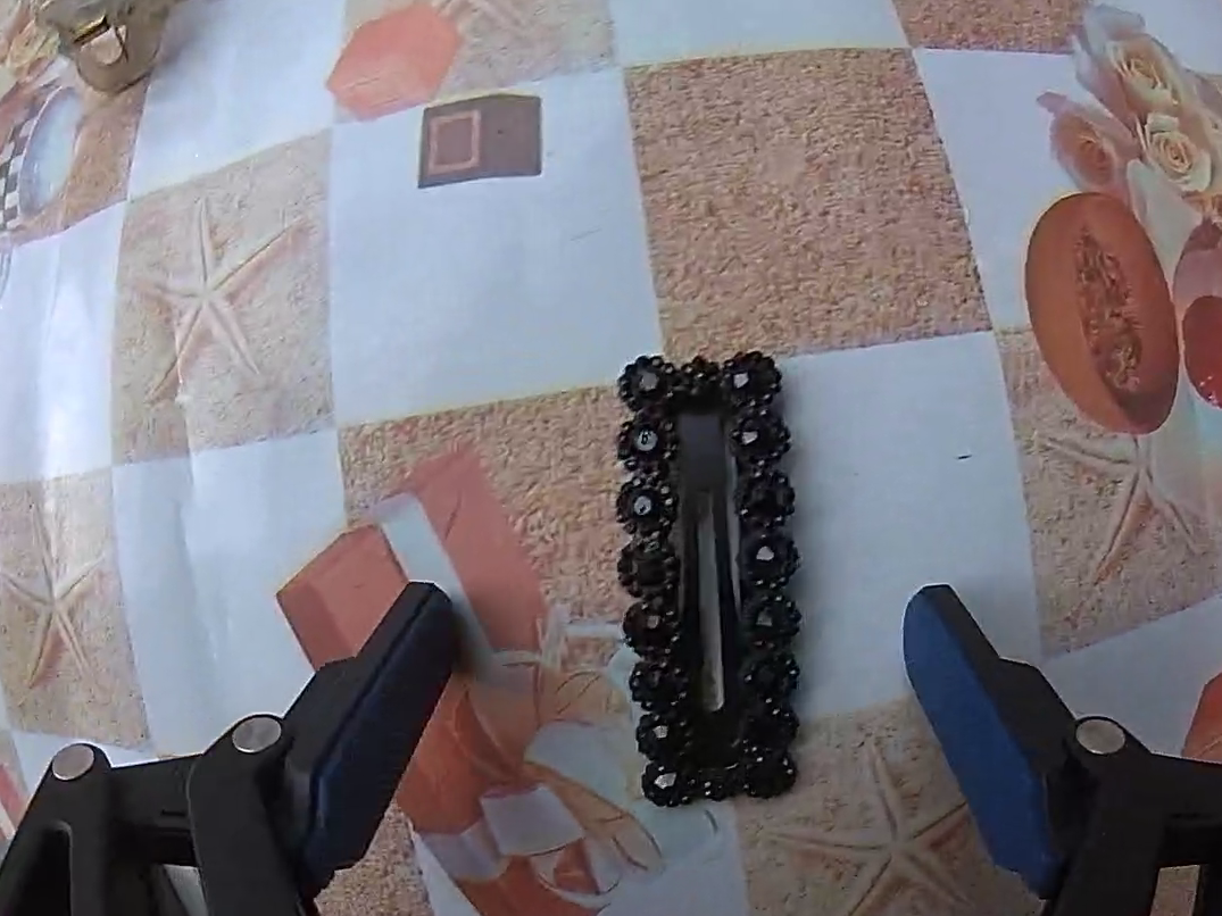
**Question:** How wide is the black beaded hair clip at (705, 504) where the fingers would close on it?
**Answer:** Just about 29 millimeters.

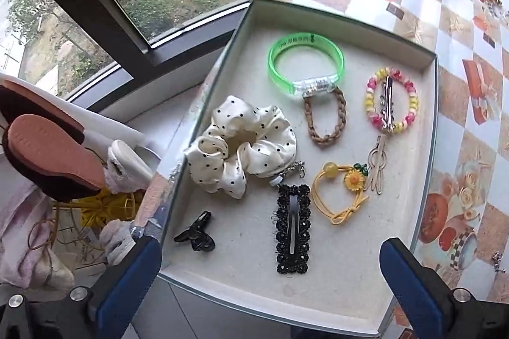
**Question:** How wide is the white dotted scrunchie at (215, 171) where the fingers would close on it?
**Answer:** Just about 67 millimeters.

